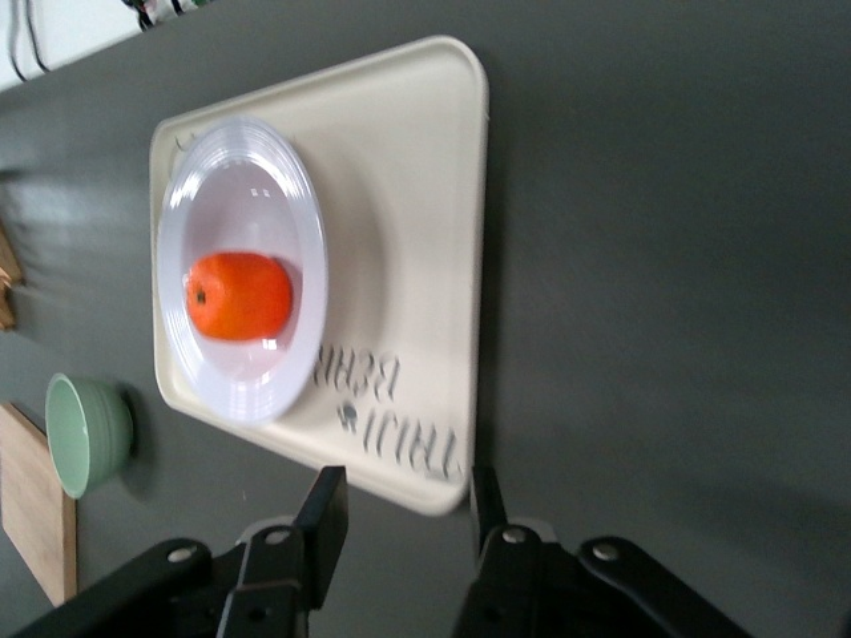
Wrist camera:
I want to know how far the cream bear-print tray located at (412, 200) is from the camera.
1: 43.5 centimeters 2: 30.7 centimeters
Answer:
2
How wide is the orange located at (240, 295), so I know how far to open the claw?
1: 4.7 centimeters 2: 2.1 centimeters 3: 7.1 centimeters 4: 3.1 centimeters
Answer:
3
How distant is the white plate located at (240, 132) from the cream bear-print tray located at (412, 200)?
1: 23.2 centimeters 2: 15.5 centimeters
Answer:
2
